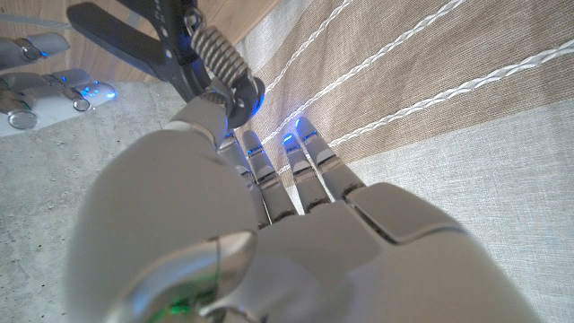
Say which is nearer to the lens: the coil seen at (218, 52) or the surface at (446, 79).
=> The closer one is the coil seen at (218, 52).
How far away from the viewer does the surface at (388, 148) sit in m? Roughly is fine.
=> Estimated at 0.38 metres.
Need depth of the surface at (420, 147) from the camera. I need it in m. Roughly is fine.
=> I'd estimate 0.35 metres.
